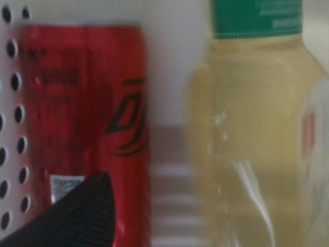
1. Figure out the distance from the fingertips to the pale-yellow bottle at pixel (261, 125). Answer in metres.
0.089
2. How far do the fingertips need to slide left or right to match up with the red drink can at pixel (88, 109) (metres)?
left: 0.068
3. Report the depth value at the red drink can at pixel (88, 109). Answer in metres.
0.183
